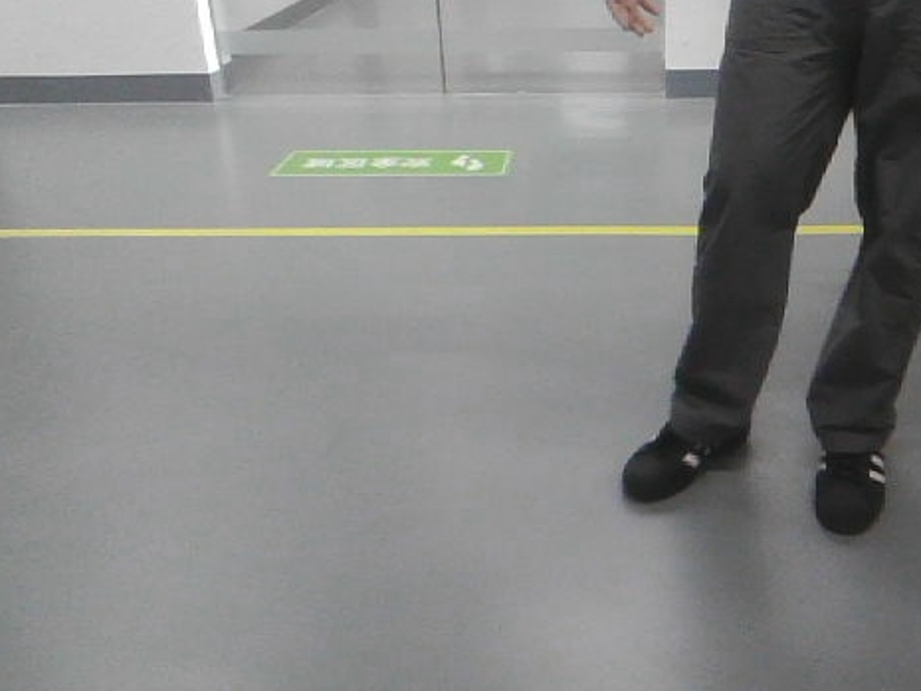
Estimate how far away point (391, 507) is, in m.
1.56
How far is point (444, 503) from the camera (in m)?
1.59
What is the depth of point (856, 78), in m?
1.37
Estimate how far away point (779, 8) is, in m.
1.31
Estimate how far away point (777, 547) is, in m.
1.47
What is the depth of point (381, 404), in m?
1.84
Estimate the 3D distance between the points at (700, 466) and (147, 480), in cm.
91.7
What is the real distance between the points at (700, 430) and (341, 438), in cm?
65.0
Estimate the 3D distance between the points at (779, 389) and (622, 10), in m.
0.81
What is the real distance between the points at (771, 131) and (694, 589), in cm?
64.9
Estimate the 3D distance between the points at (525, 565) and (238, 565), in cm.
42.7
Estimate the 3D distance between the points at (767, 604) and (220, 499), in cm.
89.1
